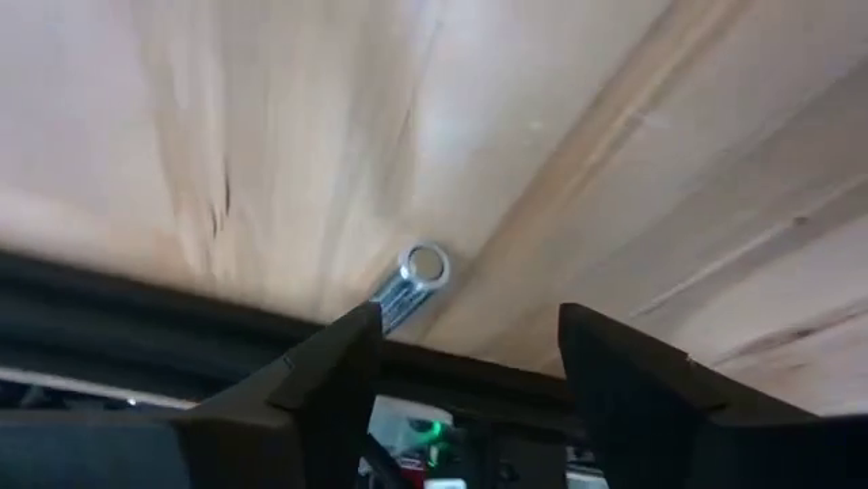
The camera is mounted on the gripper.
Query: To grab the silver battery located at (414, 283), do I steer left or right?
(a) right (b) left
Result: (b)
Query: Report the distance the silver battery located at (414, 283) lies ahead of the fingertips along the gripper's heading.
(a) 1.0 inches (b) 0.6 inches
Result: (b)
